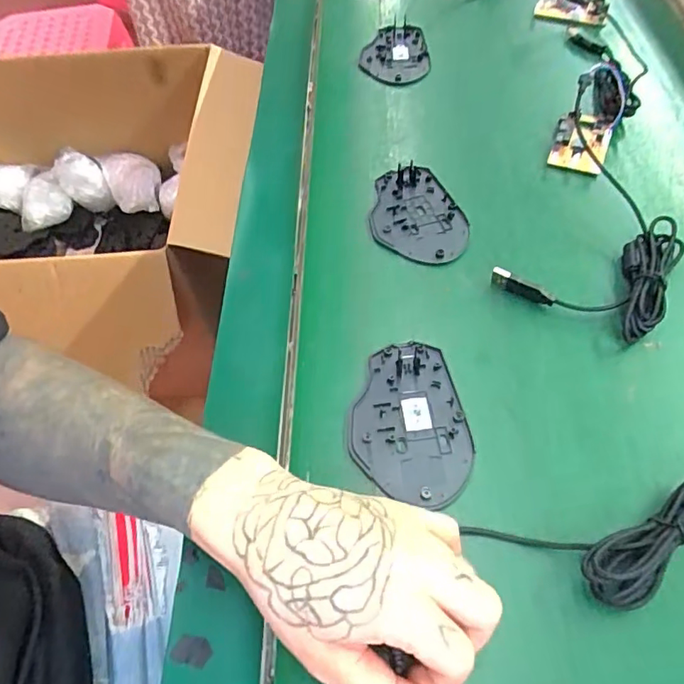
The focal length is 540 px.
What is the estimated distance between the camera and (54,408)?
11.53 inches

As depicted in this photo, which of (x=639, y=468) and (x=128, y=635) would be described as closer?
(x=639, y=468)

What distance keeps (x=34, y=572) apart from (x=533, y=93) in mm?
619

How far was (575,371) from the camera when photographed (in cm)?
35.9

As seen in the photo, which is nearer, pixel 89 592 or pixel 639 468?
pixel 639 468

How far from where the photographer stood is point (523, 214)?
0.449m

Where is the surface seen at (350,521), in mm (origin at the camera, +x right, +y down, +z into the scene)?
(4, 83, 248)

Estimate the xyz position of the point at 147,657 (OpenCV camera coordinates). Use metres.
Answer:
(-0.151, 0.244, 0.416)

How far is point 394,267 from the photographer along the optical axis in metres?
0.417

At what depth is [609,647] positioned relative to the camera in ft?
0.893

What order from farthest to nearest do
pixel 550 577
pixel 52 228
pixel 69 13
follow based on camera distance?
pixel 69 13, pixel 52 228, pixel 550 577

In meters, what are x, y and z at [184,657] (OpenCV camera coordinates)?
(-0.079, 0.158, 0.270)

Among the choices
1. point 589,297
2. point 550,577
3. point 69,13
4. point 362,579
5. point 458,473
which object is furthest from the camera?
point 69,13

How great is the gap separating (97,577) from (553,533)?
1.140ft

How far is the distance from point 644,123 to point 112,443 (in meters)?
0.522

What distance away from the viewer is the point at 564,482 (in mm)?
316

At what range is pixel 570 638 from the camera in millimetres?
275

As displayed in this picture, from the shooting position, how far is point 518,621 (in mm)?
278

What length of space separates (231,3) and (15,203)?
569mm

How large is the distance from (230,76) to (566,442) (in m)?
0.728

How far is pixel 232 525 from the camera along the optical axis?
0.245 metres

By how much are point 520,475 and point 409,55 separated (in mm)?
472
